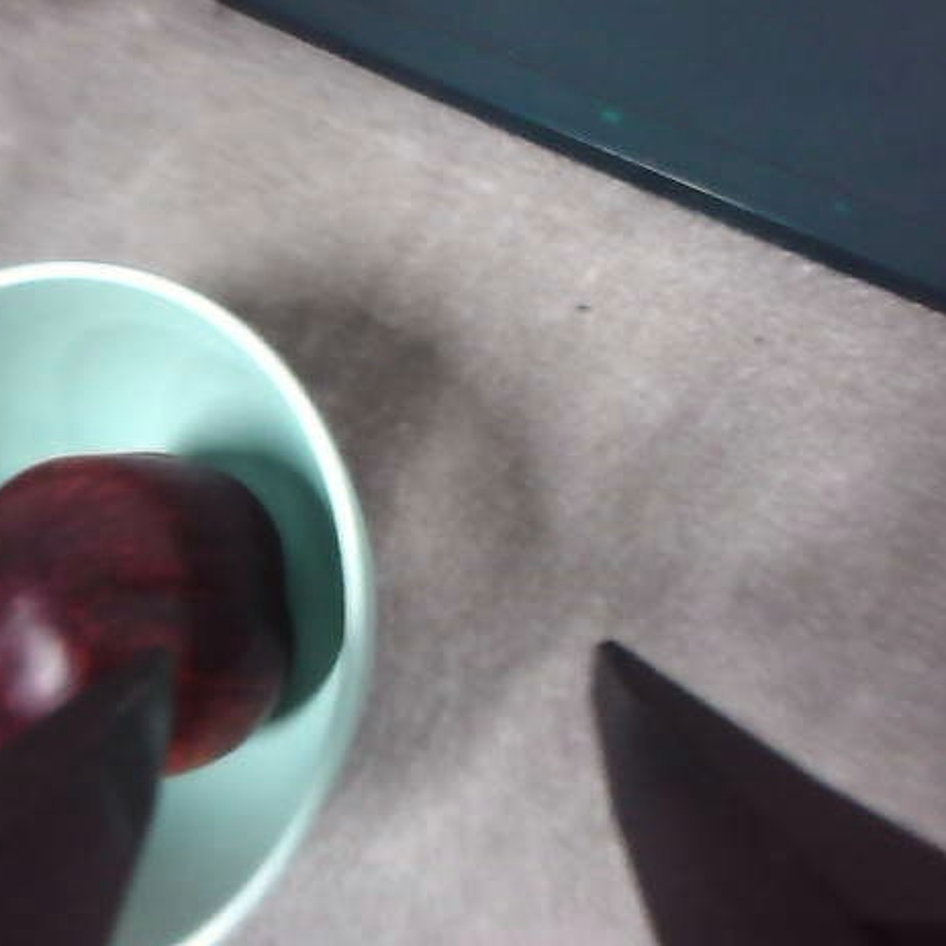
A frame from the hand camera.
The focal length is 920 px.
- Once the photo is flipped left to right, which side of the frame holds the apple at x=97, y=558, right or left?
- right
- Suppose the image is mirrored across its horizontal midline. Is the apple then left or right of centre?
- left
- After turning this image 90 degrees to the right, is the teal bowl at x=23, y=364 in the bottom or top half?
- top
